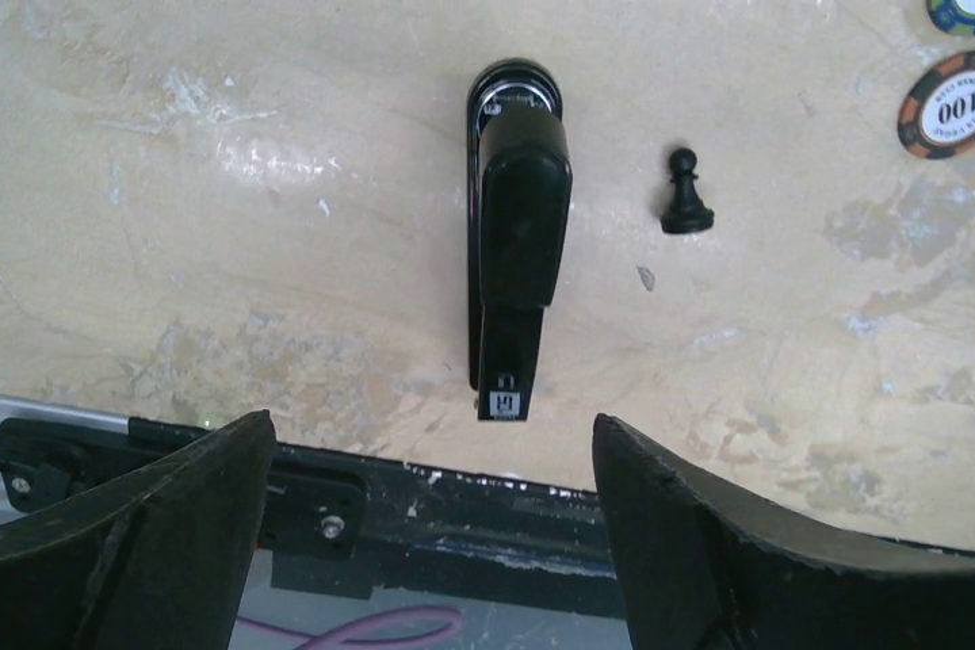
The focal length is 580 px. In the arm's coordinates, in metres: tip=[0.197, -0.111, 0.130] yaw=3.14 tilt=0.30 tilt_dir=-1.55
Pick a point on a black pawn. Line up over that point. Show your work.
Black pawn: pixel (688, 217)
Where the gripper would land: (445, 237)
Offset right in the image ~ 0.097 m
Offset up in the image ~ 0.018 m
Image right, in the arm's axes = (cos(yaw), sin(yaw)) = (cos(3.14), sin(3.14)) = (-1.000, 0.002)
Image up, in the arm's axes = (-sin(yaw), cos(yaw)) = (-0.002, -1.000)
Move = offset right * image right + offset up * image up = 0.097 * (-1.000, 0.002) + 0.018 * (-0.002, -1.000) = (-0.097, -0.018) m
New position = tip + move = (0.197, -0.111) + (-0.097, -0.018) = (0.100, -0.129) m
Length of the move = sqrt((-0.097)**2 + (-0.018)**2) = 0.099 m
Lined up before the move (within 0.02 m)? 0.099 >= 0.02, so no
